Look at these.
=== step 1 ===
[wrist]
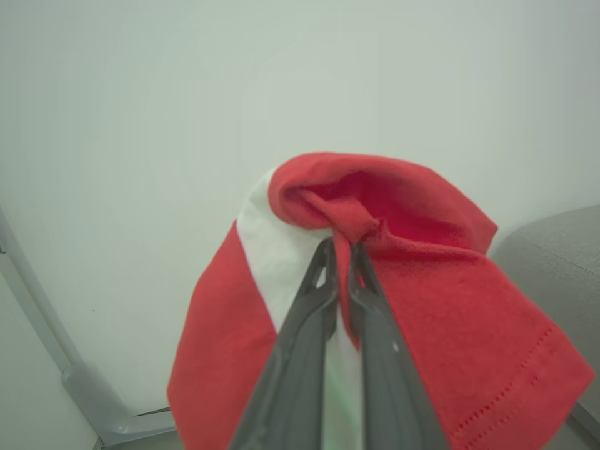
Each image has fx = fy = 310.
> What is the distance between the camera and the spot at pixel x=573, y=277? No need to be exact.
0.44m
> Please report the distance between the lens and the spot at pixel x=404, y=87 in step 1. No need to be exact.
0.54m
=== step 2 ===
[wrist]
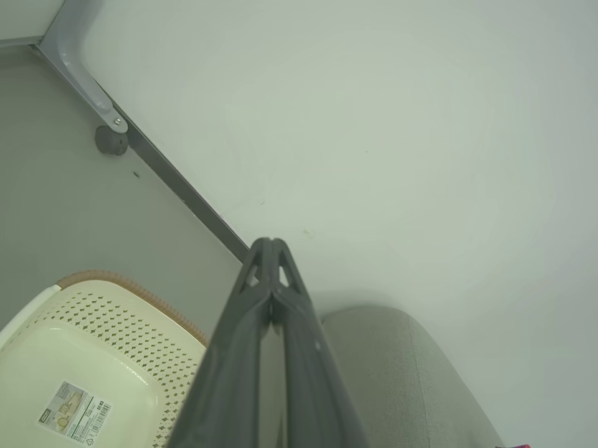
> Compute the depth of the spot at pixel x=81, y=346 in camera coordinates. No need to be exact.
0.40m
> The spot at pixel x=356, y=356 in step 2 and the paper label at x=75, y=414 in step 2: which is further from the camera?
the spot at pixel x=356, y=356 in step 2
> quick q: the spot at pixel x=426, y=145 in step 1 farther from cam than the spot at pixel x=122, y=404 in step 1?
no
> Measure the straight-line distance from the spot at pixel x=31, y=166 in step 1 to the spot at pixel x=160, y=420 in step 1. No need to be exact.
0.55m
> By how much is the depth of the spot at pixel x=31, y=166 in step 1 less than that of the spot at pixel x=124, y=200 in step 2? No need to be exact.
0.08m
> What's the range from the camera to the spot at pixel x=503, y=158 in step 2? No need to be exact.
0.59m
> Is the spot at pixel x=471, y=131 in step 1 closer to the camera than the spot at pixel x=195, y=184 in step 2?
yes
